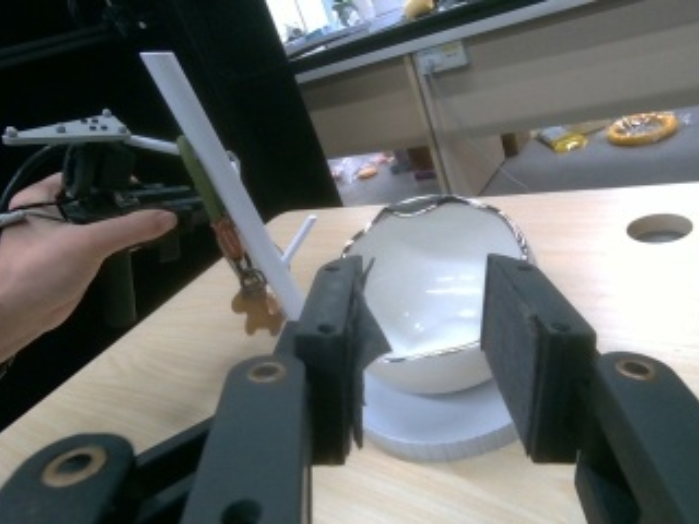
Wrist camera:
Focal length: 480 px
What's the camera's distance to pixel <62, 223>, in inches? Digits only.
13.2
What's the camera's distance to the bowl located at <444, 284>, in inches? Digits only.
13.4
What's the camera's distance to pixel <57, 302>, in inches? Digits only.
13.0
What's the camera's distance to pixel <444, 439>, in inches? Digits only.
10.8
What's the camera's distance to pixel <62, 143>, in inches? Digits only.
12.6
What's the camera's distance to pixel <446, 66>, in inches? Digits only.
63.2
